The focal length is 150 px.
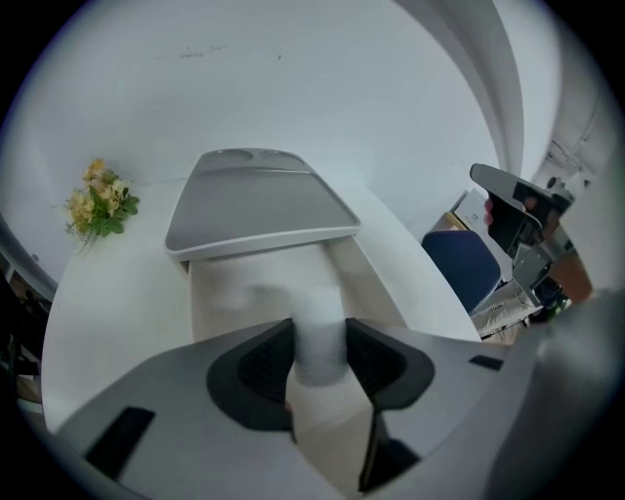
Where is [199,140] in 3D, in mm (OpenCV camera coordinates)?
(-249, -240, 229)

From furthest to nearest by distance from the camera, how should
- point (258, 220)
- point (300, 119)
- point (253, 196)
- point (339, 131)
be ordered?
point (339, 131) → point (300, 119) → point (253, 196) → point (258, 220)

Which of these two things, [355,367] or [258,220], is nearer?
[355,367]

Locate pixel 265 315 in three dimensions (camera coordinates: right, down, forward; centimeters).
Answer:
(-5.4, 7.4, 15.1)

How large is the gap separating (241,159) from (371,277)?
10.45 inches

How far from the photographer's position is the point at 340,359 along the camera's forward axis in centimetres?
8.6

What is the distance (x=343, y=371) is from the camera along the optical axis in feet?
0.278

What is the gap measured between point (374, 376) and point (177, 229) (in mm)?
178

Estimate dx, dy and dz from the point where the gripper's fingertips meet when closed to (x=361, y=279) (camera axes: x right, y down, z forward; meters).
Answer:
(0.050, -0.016, 0.062)

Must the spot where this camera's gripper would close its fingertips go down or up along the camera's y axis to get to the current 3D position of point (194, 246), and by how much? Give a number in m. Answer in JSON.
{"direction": "up", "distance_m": 0.056}

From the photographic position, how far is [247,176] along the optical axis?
0.180m

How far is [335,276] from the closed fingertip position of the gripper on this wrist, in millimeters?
97

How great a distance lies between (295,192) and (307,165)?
0.375 ft

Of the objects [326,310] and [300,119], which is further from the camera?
[300,119]

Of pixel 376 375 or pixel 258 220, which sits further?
pixel 258 220

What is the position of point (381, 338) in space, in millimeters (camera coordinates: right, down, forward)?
(34, 45, 64)

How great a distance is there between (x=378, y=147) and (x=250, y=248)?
0.480 metres

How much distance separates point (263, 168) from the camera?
0.203 m

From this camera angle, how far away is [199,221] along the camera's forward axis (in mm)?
113

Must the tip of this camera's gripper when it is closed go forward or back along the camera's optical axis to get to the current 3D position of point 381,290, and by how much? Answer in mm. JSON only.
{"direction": "forward", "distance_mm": 40}

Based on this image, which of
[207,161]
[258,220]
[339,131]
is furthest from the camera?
[339,131]

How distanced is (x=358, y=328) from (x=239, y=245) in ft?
0.347

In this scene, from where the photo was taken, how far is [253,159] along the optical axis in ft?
0.715

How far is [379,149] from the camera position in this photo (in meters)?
0.386

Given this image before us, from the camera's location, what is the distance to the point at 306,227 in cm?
14.0

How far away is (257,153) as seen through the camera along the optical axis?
23.8 cm

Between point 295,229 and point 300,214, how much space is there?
0.026m
